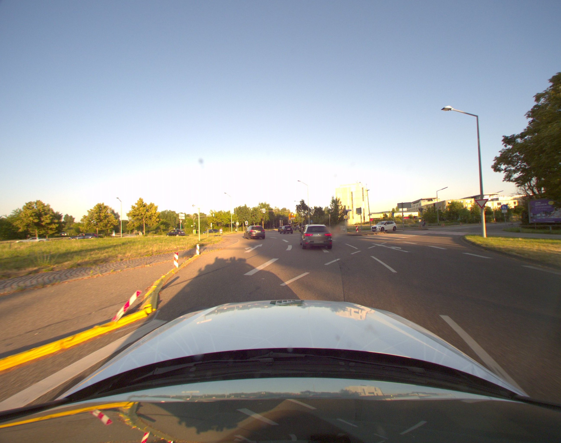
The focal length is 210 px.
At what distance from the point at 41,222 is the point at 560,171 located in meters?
77.8

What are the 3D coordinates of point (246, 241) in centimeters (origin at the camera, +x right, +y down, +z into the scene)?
(-336, 188, 1870)

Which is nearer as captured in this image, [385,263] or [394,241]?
[385,263]

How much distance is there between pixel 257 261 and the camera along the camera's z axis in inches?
326

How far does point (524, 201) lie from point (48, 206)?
93869mm

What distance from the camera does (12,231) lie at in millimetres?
64015

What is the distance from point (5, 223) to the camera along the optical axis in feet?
213

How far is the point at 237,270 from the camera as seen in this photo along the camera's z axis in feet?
22.0

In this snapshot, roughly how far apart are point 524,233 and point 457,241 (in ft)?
33.6

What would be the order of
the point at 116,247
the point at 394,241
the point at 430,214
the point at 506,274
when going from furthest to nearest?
1. the point at 430,214
2. the point at 394,241
3. the point at 116,247
4. the point at 506,274

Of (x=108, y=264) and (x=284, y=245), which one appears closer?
(x=108, y=264)

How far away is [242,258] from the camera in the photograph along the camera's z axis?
9.19 meters

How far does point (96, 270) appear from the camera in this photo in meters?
6.75

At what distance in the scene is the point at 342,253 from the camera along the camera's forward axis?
10.1 m

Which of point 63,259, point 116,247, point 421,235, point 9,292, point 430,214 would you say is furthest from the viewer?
point 430,214

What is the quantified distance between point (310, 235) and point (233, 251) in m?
4.29

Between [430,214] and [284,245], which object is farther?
[430,214]

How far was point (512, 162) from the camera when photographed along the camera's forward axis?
40.8ft

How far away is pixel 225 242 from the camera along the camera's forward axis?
1730 cm

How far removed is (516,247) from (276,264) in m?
11.5

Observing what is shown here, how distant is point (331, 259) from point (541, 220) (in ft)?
100

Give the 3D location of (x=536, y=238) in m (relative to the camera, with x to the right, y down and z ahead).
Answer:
(17.30, 1.20, 14.39)

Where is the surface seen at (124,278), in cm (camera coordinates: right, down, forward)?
(-452, 164, 594)
